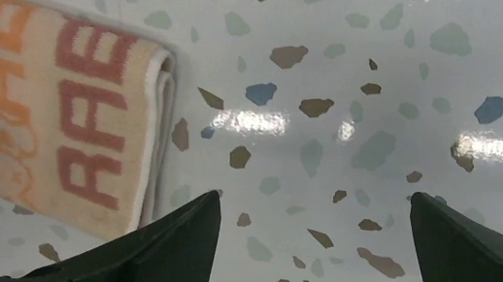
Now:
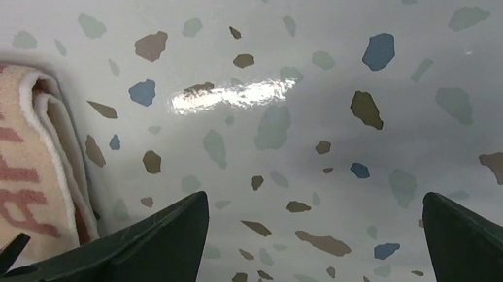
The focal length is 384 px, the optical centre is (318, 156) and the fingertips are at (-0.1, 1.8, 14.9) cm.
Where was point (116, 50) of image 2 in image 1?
[250, 51]
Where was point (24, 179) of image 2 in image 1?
[106, 145]
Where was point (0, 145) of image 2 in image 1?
[100, 108]
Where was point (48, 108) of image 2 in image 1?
[165, 85]
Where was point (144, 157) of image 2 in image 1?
[232, 151]
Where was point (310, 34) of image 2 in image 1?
[438, 82]
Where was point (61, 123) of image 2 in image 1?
[166, 101]
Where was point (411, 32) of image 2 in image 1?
out of view
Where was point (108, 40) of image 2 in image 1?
[247, 40]
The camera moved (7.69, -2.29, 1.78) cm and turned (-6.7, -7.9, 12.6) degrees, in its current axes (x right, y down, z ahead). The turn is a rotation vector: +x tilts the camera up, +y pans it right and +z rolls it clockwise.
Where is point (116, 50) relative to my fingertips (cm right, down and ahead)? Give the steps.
Match in image 1: (250, 51)
Lens distortion: small
Without the rotation = (250, 51) rotated by (6.7, 7.9, -12.6) degrees = (275, 16)
Parallax in x = 275 - 116 = 159 px
Pixels from centre = 275 - 318 = -43 px
Depth = (focal length * move right - pixels from centre * move ahead) / parallax = (384 * 7.69 - (-43) * 1.78) / 159 = (2952.96 - (-76.54)) / 159 = 3029.5 / 159 = 19.1 cm
Right of the camera ≈ -10.2 cm
Down from the camera ≈ -5.3 cm
From the fingertips = (right, down, depth) - fingertips = (-10.2, -5.3, 19.1) - (-0.1, 1.8, 14.9) = (-10.1, -7.1, 4.2) cm
Between the fingers? no
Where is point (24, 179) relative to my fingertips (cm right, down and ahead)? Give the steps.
Match in image 1: (106, 145)
Lens distortion: small
Without the rotation = (106, 145) rotated by (6.7, 7.9, -12.6) degrees = (167, 141)
Parallax in x = 167 - 24 = 143 px
Pixels from centre = 167 - 318 = -151 px
Depth = (focal length * move right - pixels from centre * move ahead) / parallax = (384 * 7.69 - (-151) * 1.78) / 143 = (2952.96 - (-268.78)) / 143 = 3221.74 / 143 = 22.5 cm
Right of the camera ≈ -17.5 cm
Down from the camera ≈ 1.4 cm
From the fingertips = (right, down, depth) - fingertips = (-17.5, 1.4, 22.5) - (-0.1, 1.8, 14.9) = (-17.4, -0.4, 7.6) cm
Between the fingers? no
